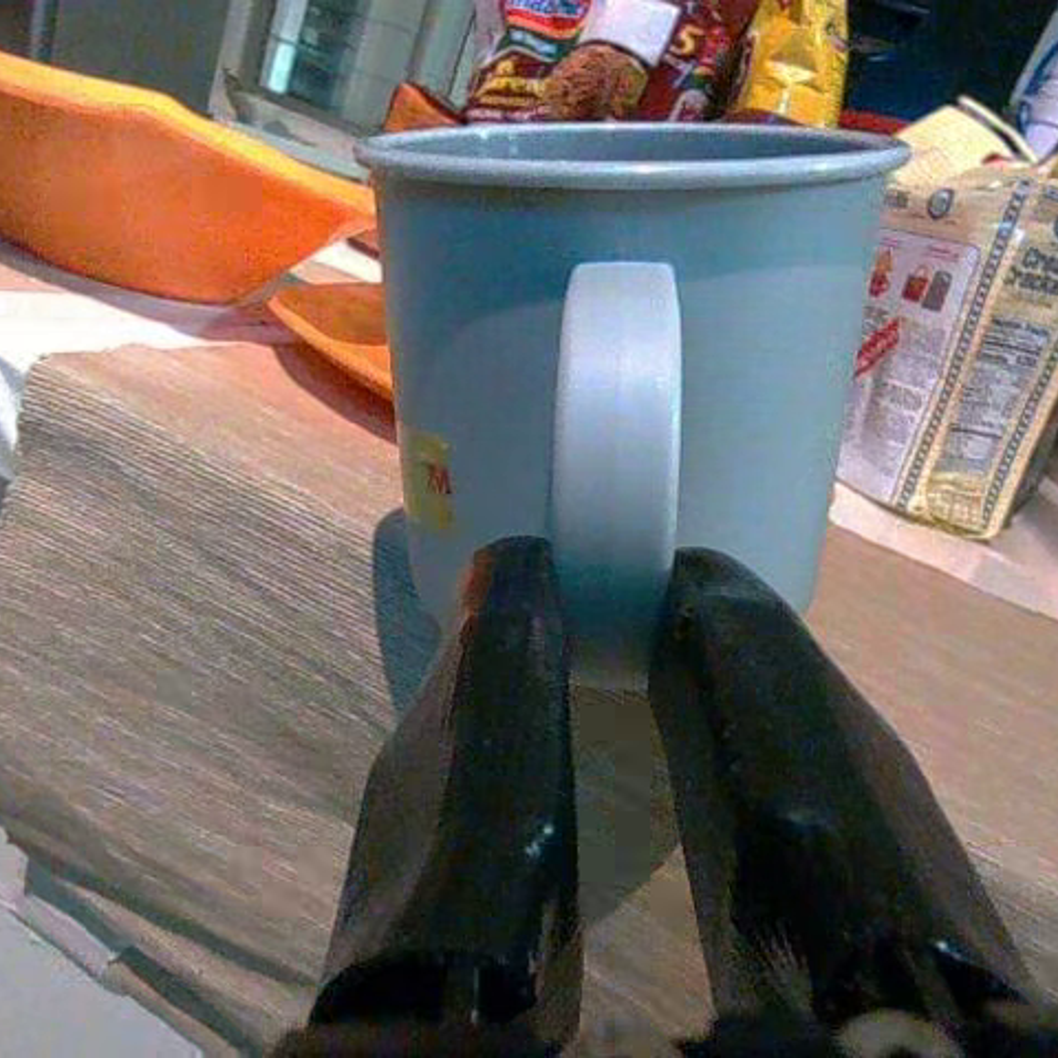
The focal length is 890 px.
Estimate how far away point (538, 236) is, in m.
0.108
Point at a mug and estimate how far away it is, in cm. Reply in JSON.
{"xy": [624, 303], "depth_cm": 9.8}
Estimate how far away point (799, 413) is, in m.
0.132
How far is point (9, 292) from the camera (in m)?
0.263
